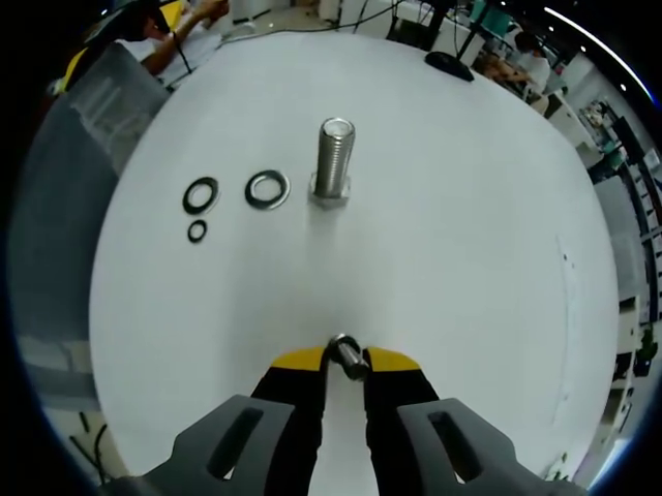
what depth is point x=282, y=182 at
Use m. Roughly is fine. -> About 0.16 m
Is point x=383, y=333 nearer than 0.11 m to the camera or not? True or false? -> False
